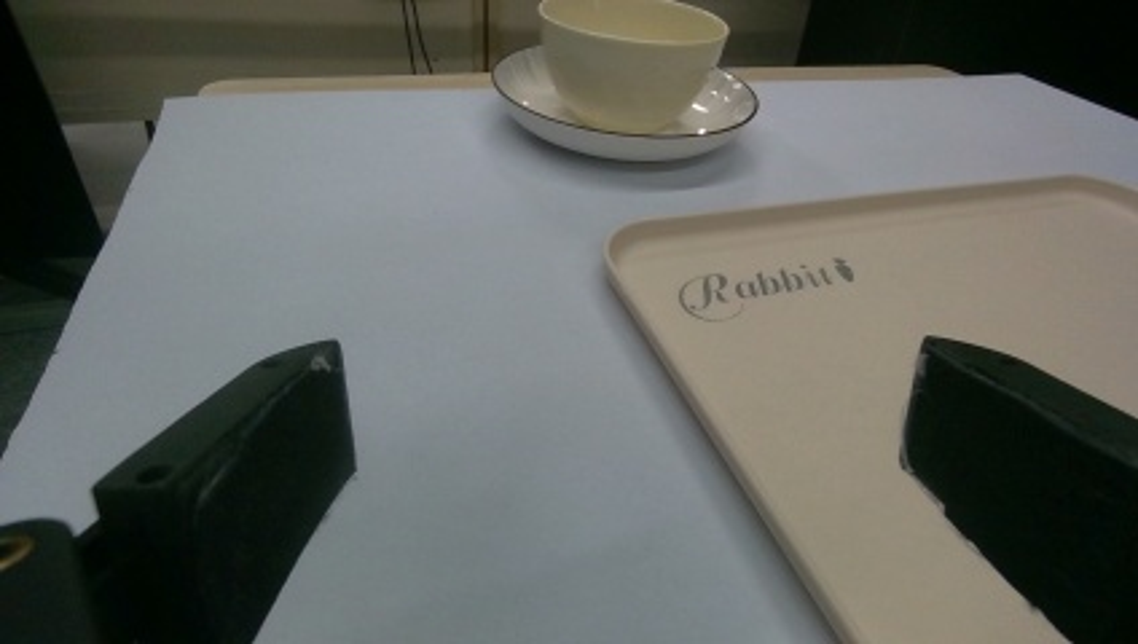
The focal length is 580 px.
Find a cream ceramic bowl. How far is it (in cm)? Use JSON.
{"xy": [634, 49], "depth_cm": 32.5}
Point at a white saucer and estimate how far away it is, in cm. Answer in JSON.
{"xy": [726, 105], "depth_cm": 41.2}
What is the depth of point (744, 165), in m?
0.385
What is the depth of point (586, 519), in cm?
17.8
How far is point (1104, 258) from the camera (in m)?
0.330
